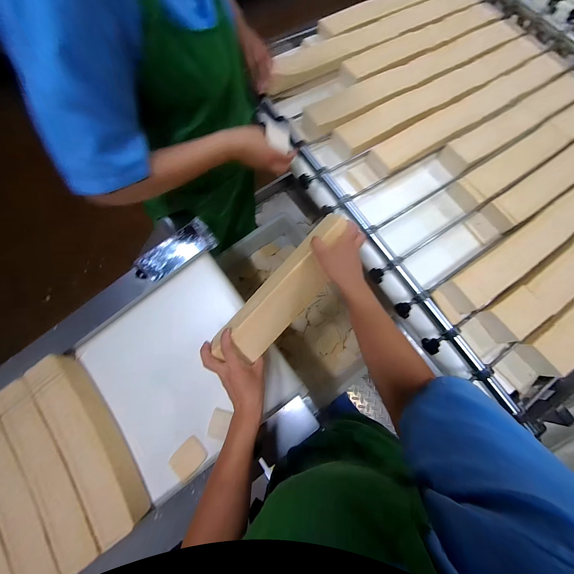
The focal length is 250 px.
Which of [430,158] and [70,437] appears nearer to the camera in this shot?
[70,437]

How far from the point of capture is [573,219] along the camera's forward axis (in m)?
0.57

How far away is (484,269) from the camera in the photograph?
528mm

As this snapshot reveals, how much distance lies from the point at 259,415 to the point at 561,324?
24.23 inches

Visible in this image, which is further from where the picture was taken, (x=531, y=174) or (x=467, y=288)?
(x=531, y=174)

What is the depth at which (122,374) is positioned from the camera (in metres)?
0.57

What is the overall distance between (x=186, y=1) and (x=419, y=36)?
74.1 centimetres

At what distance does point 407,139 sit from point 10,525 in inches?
46.66

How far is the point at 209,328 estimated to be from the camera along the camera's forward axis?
0.62 metres

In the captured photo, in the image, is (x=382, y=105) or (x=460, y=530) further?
(x=382, y=105)

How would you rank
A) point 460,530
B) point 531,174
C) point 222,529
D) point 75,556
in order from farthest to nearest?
point 531,174 > point 75,556 > point 222,529 > point 460,530

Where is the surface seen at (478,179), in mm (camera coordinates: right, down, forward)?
(487, -273, 631)

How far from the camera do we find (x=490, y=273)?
20.74 inches

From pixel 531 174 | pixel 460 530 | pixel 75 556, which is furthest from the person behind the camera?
pixel 531 174

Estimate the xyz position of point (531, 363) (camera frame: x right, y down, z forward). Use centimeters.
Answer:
(51.4, 16.2, 52.3)

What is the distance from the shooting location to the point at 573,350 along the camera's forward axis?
488 mm

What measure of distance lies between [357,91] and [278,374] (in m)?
0.78

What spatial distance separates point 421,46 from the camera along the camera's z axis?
0.74 metres

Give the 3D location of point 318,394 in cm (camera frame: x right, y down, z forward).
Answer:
(11.9, 40.2, 92.7)

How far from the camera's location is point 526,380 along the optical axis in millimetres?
514

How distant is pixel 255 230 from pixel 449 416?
86.6 centimetres

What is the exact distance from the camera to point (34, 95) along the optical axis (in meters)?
0.30

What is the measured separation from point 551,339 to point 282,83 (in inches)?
34.51
